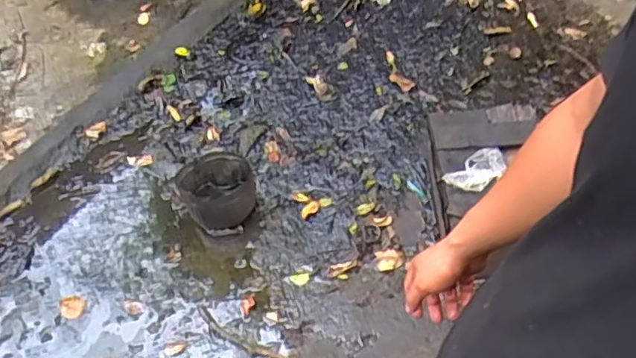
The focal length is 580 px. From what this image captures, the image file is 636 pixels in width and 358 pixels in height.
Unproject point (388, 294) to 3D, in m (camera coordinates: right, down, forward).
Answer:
(0.185, 0.302, 1.521)

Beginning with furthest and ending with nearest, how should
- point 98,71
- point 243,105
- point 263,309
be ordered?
point 98,71 > point 243,105 > point 263,309

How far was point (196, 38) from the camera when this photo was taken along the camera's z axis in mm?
2231

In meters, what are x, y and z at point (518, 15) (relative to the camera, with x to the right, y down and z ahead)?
(0.751, -0.611, 2.164)

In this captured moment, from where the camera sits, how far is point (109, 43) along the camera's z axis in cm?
228.0

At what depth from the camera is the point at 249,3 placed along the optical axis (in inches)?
93.00

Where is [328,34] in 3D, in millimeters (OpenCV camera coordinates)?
(38, -549, 2203)

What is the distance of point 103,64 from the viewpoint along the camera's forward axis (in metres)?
2.228

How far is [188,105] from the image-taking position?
2.037m

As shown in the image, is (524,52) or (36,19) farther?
(36,19)

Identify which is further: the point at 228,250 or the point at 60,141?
the point at 60,141

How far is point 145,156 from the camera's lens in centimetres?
188.0

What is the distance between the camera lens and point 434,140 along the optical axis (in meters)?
1.555

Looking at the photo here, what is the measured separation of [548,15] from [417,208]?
1.026 metres

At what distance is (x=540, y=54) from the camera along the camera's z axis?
6.664 feet

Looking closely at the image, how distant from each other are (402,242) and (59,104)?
1330mm

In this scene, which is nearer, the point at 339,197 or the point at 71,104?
the point at 339,197

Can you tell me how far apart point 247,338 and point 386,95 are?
37.62 inches

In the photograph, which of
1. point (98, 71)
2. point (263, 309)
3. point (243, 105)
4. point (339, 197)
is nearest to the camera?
point (263, 309)

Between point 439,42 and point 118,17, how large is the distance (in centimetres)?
129.9

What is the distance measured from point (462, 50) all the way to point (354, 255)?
3.065 feet

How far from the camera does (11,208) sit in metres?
1.783

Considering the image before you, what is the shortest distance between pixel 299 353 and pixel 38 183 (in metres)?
1.025
